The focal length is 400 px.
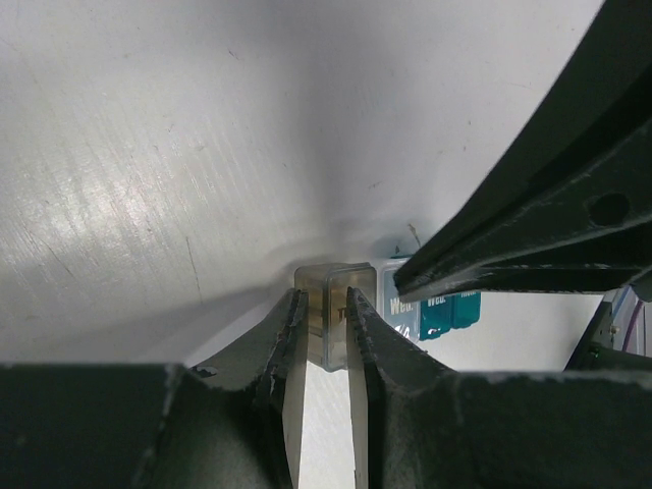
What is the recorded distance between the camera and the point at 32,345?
0.105 metres

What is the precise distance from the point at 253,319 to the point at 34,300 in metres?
0.069

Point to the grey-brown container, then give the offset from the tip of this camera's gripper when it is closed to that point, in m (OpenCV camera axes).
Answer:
(331, 311), offset (0.002, 0.005, -0.003)

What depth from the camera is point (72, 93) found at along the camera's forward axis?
0.107 metres

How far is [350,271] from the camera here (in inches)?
6.06

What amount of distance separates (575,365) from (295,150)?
0.400 metres

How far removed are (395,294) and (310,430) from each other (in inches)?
2.75

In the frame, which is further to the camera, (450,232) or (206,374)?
(450,232)

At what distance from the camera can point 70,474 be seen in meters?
0.029

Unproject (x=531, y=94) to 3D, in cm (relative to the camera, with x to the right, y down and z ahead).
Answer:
(15.6, -11.7, 30.1)

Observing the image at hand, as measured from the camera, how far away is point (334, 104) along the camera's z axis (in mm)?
170

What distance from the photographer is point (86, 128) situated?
110 millimetres

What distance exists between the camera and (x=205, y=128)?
13.3 cm

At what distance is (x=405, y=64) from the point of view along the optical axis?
200mm

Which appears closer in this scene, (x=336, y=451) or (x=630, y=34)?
(x=630, y=34)

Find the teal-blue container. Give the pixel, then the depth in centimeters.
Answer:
(448, 310), 18.6 centimeters

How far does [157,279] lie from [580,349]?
0.453m

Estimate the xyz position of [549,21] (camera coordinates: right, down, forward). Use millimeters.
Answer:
(178, -181, 315)

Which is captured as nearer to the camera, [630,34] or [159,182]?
[630,34]
